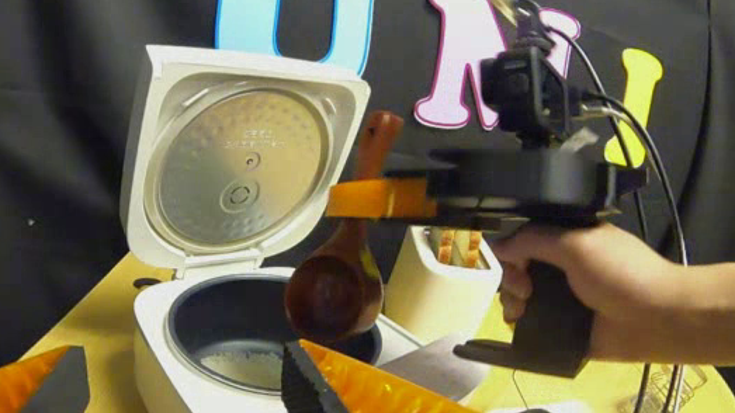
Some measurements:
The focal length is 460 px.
**I want to know how far the white chopstick holder located at (439, 278) is from the camera.
A: 117.8 centimeters
B: 60.0 centimeters**
B

**Camera-to-pixel (58, 51) range?
A: 23.2 centimeters
B: 62.4 centimeters
C: 38.0 centimeters
D: 102.4 centimeters**
B

**From this vantage point, how far off is pixel (545, 125)?
A: 64.9 centimeters
B: 6.1 centimeters
C: 29.5 centimeters
D: 13.4 centimeters**
C

**How far does pixel (309, 243) lie from the point of view of this shot?
A: 138.1 centimeters
B: 88.0 centimeters
C: 56.1 centimeters**
B

**Determine whether pixel (233, 408) is positioned at a distance of less than 80 centimeters from the camera.
A: Yes
B: No**
A

**farther from camera: pixel (287, 62) or pixel (11, 79)?
A: pixel (11, 79)
B: pixel (287, 62)**
A

